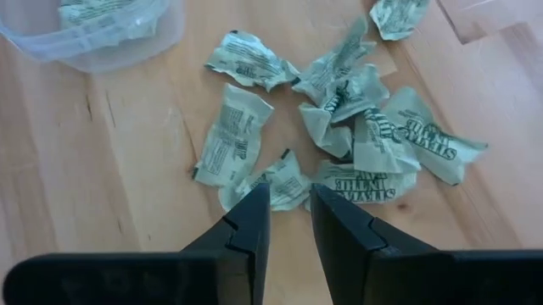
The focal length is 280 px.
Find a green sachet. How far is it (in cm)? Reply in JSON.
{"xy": [445, 152], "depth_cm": 14.7}
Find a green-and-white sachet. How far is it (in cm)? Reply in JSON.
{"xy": [225, 165], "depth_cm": 15.4}
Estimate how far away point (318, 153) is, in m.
0.159
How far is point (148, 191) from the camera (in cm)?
15.8
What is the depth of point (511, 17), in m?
0.171
